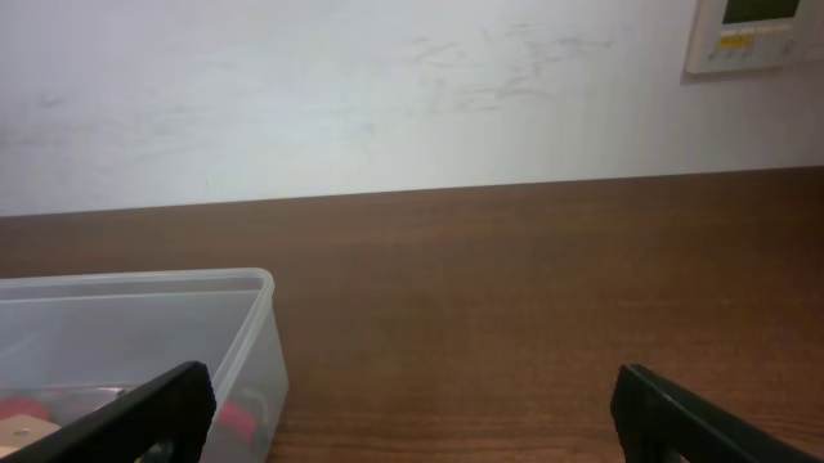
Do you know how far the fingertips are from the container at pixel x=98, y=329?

31.8 cm

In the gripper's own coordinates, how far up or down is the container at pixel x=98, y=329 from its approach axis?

12.6 cm down

